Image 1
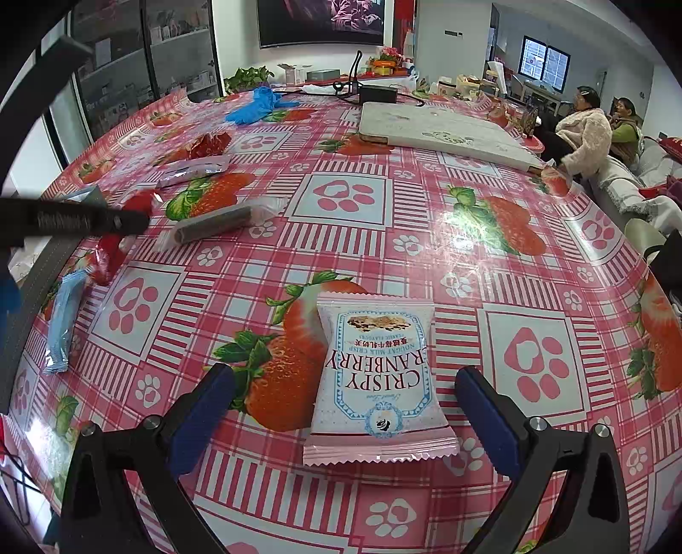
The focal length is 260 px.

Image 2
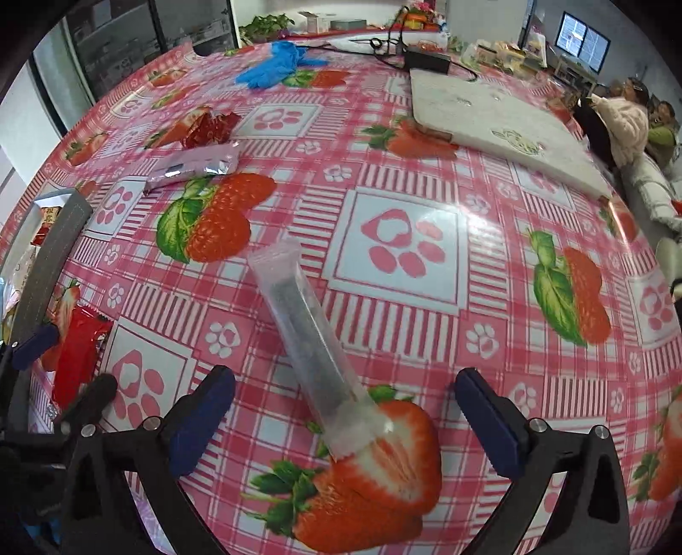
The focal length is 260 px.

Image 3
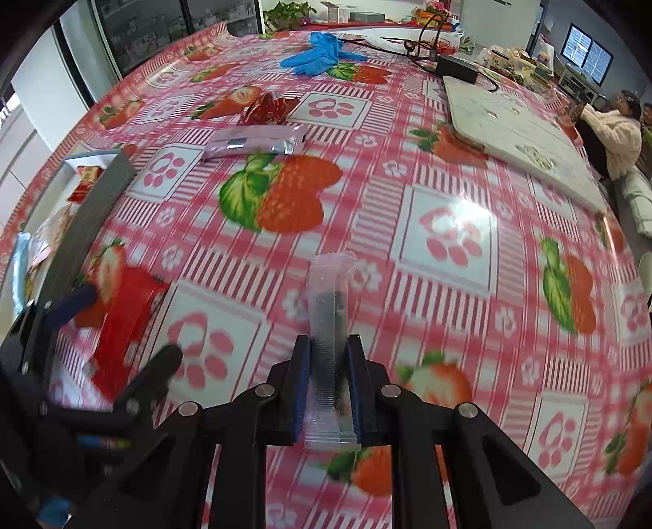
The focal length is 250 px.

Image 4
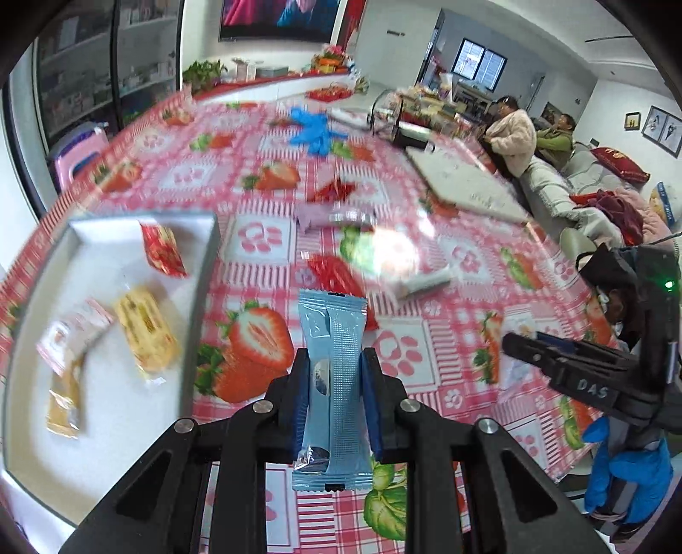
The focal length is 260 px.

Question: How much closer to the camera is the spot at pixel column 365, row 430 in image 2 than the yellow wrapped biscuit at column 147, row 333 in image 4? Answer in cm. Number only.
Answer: 6.2

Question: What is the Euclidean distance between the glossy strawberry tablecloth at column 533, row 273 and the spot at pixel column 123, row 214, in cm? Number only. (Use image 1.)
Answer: 26.9

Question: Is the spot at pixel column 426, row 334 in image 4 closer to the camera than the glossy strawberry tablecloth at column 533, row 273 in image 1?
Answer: No

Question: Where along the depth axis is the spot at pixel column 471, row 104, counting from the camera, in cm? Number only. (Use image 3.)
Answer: 21.0

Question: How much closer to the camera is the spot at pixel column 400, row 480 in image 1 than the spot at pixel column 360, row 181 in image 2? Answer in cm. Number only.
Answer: 7.5

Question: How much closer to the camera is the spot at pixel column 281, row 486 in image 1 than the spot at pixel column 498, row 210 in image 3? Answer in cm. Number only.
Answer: 7.7

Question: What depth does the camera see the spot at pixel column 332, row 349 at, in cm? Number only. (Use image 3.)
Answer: 11.2

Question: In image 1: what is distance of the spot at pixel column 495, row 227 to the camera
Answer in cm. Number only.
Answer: 17.2

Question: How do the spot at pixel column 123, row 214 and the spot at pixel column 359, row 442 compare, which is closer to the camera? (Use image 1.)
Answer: spot at pixel column 359, row 442

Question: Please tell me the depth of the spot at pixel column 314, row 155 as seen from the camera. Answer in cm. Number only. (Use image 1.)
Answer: 23.7

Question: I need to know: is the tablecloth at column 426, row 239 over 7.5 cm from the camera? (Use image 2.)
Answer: Yes

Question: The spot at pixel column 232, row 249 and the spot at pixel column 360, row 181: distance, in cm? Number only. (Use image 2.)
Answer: 8.9

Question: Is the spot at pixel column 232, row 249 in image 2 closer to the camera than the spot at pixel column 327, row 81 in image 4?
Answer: Yes

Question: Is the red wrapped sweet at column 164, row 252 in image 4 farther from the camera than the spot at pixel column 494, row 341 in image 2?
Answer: Yes

